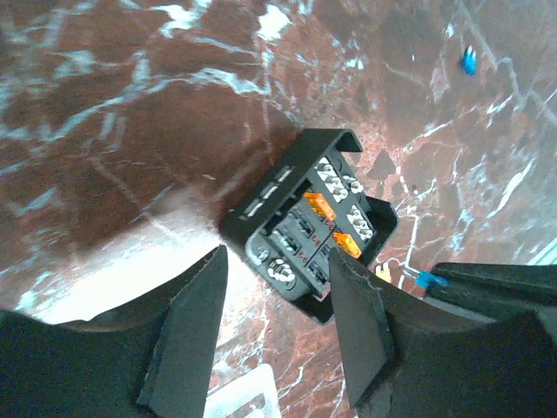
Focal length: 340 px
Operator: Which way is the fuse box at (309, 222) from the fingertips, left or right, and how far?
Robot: right: 2.3 cm
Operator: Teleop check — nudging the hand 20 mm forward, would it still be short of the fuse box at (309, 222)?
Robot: yes
